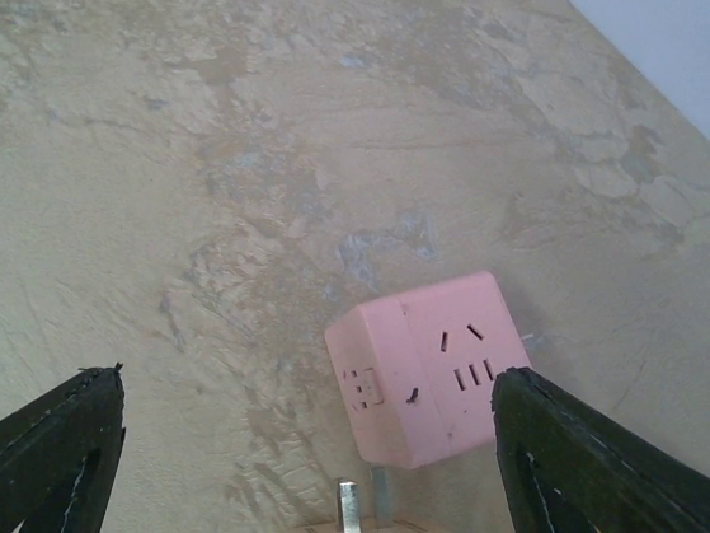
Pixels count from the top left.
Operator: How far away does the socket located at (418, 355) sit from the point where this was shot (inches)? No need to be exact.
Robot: Estimated at 7 inches.
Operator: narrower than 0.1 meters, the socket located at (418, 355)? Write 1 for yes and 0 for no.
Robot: 1
